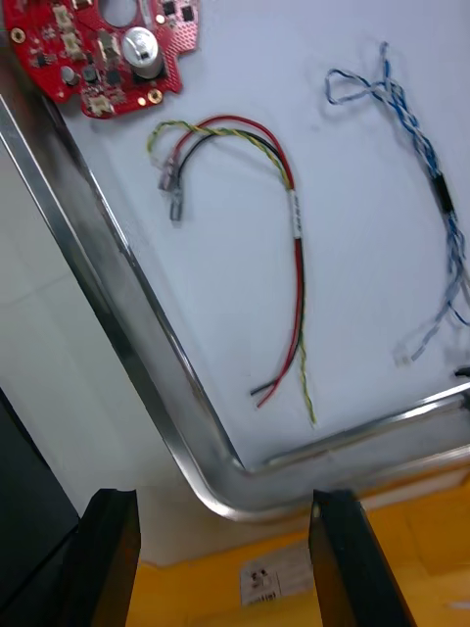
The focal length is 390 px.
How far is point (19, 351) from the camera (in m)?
0.242
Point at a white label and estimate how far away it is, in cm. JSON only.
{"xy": [293, 569], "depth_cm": 22.3}
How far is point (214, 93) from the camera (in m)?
0.189
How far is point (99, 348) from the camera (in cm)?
23.5
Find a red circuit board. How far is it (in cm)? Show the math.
Position in the image: (43, 40)
Endpoints: (20, 59), (176, 59)
Span in the image = 176 - 20 = 156 px
Actual span: about 7.5 cm
Distance from the camera = focal length * actual span / span in the image = 390 * 7.5 / 156 = 18.8 cm
